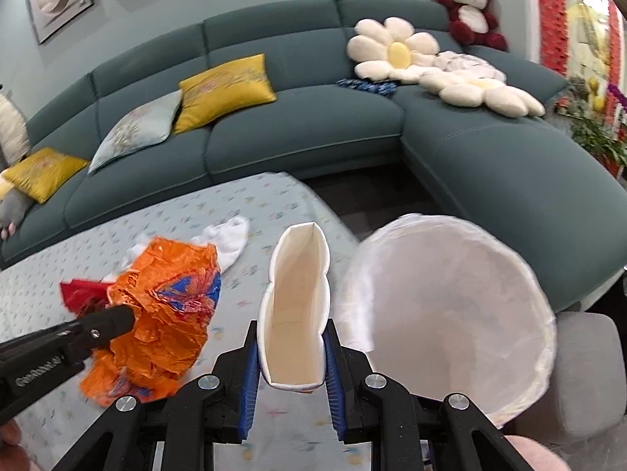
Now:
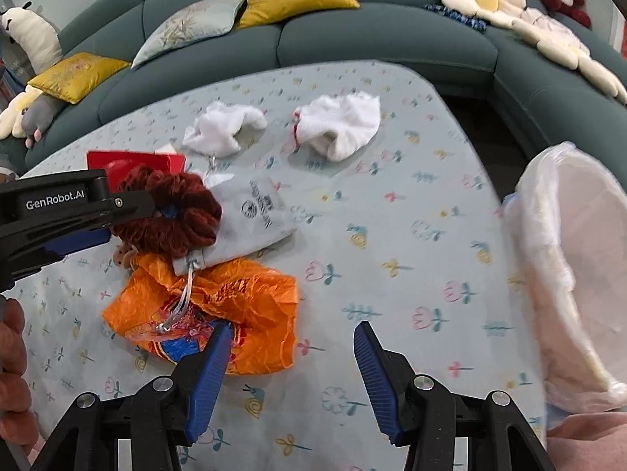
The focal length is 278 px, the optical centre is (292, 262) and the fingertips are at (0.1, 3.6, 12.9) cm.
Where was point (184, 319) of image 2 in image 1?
[124, 387]
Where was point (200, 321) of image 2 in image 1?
[132, 388]
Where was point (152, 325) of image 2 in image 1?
[107, 392]
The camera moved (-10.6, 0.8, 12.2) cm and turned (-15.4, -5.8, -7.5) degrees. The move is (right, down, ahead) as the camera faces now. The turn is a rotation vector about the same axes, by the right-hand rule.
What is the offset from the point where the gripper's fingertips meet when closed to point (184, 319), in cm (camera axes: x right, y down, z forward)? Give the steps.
In image 1: (124, 387)
Lens distortion: too large to triangulate
Depth by eye ≈ 17.9 cm
Right of the camera ≈ -7.4 cm
Down from the camera ≈ 4.0 cm
Offset = (right, down, depth) - fingertips = (-7.4, 4.0, 17.9) - (0.1, 3.6, 12.9) = (-7.5, 0.4, 5.0) cm
Between the fingers? no
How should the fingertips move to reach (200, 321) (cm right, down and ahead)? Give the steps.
In image 1: (132, 388)
Lens distortion: too large to triangulate
Depth by eye ≈ 17.8 cm
Right of the camera ≈ -6.3 cm
Down from the camera ≈ 4.0 cm
Offset = (right, down, depth) - fingertips = (-6.3, 4.0, 17.8) - (0.1, 3.6, 12.9) = (-6.4, 0.4, 4.9) cm
Between the fingers? no
